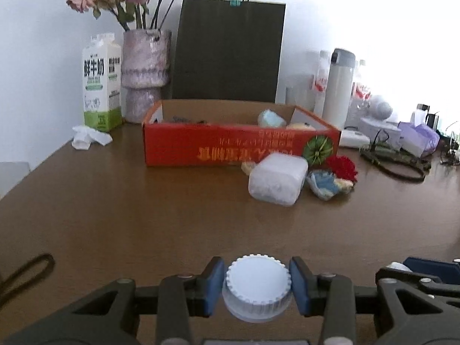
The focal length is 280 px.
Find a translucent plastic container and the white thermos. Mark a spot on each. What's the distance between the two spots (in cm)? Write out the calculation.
Translucent plastic container: at (278, 179), depth ≈ 34.8 cm
White thermos: at (339, 88), depth ≈ 63.5 cm
Offset across the image ≈ 30.0 cm
Depth offset = 63.5 - 34.8 = 28.7 cm
Straight-line distance = √(offset across the image² + depth offset²) = √(30.0² + 28.7²) = 41.5 cm
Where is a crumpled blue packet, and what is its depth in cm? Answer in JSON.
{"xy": [326, 184], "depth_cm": 39.4}
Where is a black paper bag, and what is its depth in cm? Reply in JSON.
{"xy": [229, 48], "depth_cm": 59.4}
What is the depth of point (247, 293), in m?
0.12
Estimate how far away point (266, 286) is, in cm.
12.3
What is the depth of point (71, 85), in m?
0.66
